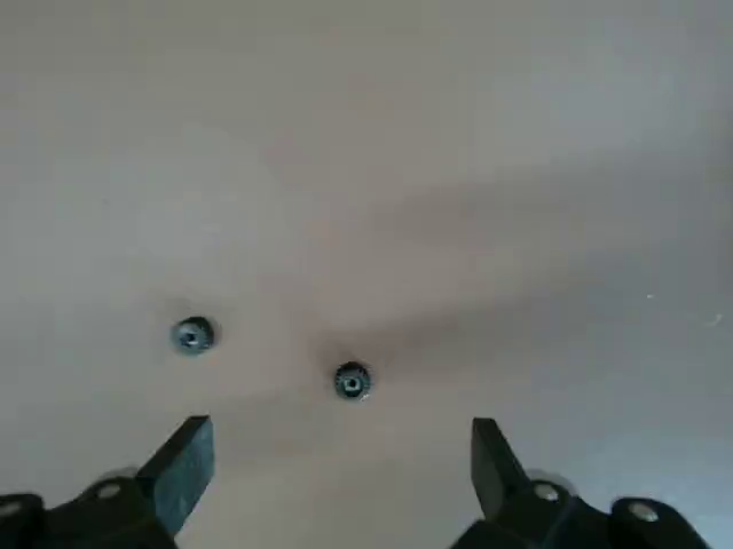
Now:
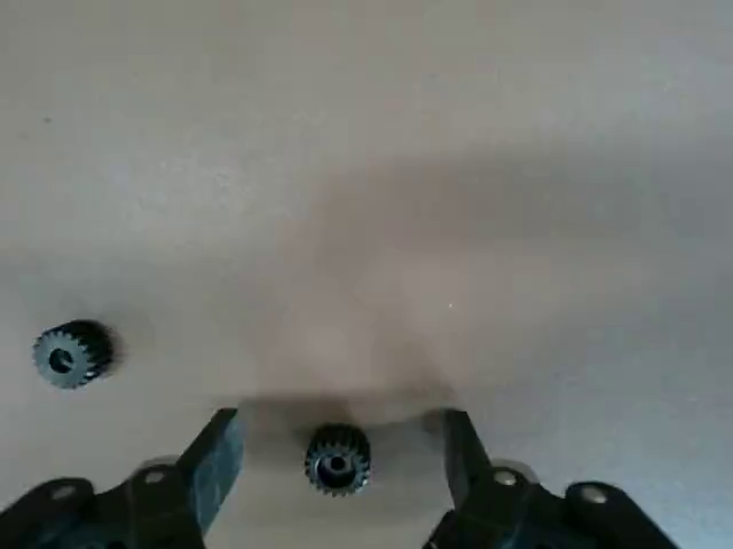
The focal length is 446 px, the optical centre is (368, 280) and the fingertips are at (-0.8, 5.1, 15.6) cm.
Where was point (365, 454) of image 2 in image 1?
[368, 376]
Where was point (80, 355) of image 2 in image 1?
[200, 335]
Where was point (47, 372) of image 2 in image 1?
[180, 346]
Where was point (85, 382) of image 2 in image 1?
[202, 351]
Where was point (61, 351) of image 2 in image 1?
[188, 334]
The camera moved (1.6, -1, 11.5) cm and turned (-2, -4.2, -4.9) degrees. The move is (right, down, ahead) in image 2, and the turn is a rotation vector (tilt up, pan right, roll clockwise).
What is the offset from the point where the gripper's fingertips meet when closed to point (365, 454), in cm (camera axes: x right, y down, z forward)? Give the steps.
Same point in image 1: (368, 376)
Lens distortion: small
Without the rotation = (368, 376) rotated by (2, 4.2, 4.9) degrees = (393, 361)
Parallax in y = 361 − 454 = -93 px
Pixels from centre = 361 − 280 = 81 px
Depth = (focal length × move down − pixels from centre × move ahead) / parallax = (446 × (-1) − 81 × 11.5) / (-93) = (-446 − 931.5) / (-93) = -1377.5 / (-93) = 14.8 cm
Right of the camera = (x − centre x) × depth / focal length = (365 − 368) × 14.8 / 446 = -0.1 cm
Down from the camera = (y − centre y) × depth / focal length = (454 − 280) × 14.8 / 446 = 5.8 cm
From the fingertips = (right, down, depth) − fingertips = (-0.1, 5.8, 14.8) − (-0.8, 5.1, 15.6) = (0.7, 0.7, -0.8) cm
Between the fingers? yes
